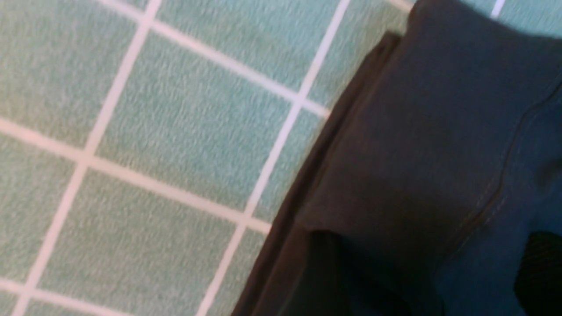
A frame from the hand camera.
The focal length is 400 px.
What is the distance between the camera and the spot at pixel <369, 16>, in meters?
0.114 m.
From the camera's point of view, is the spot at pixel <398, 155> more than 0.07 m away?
Yes.
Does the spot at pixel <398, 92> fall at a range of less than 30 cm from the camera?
Yes.
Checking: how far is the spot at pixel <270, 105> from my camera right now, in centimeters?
11.2 cm.
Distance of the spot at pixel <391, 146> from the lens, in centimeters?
11.9 cm.
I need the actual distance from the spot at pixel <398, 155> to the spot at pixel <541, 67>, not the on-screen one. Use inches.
2.1 in.
